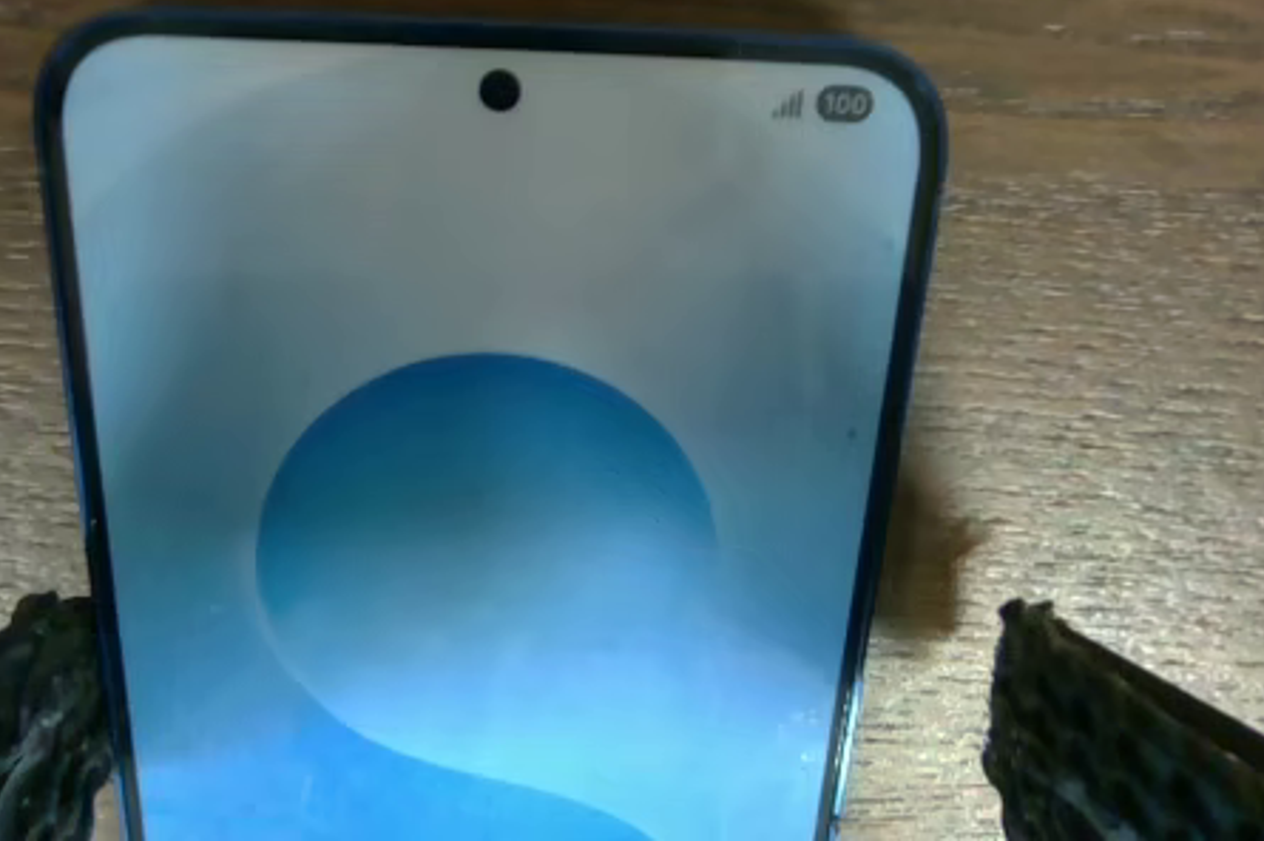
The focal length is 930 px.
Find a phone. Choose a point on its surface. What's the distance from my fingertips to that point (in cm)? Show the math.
Where the fingertips would meet: at (565, 658), depth ≈ 9.5 cm
Phone: at (495, 268), depth ≈ 7.8 cm
Ahead = object depth − fingertip depth = 7.8 − 9.5 = -1.7 cm
Right of the fingertips ≈ -0.6 cm
Down from the fingertips ≈ -3.9 cm
Distance = √(ahead² + right² + down²) = √((-1.7)² + (-0.6)² + (-3.9)²) = 4.3 cm
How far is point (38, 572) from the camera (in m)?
0.097
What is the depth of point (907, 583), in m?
0.103
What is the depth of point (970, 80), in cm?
8.8
